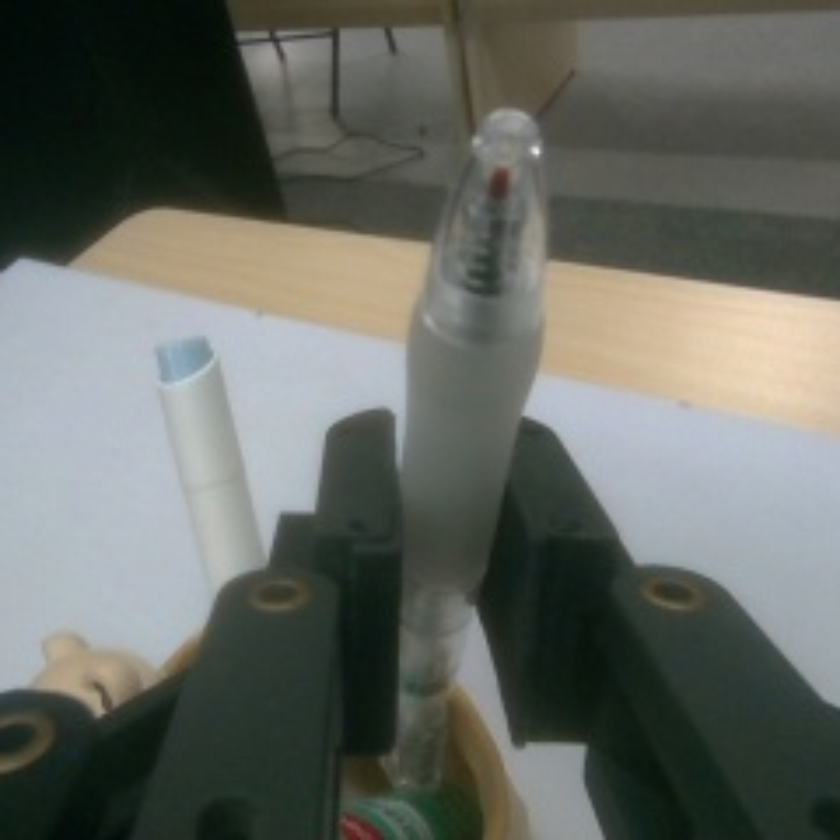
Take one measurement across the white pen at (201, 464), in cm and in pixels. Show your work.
Real span: about 1.2 cm
Edge pixels: (176, 471), (241, 455)
Span in pixels = sqrt((241 - 176)^2 + (471 - 455)^2) = 67 px
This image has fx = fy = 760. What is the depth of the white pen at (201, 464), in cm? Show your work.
Depth = focal length * real span / span in pixels = 760 * 1.2 / 67 = 13.6 cm
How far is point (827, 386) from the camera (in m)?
0.290
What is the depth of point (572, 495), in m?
0.082
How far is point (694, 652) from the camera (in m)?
0.061
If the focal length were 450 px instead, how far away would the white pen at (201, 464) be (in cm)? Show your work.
Depth = focal length * real span / span in pixels = 450 * 1.2 / 67 = 8.1 cm
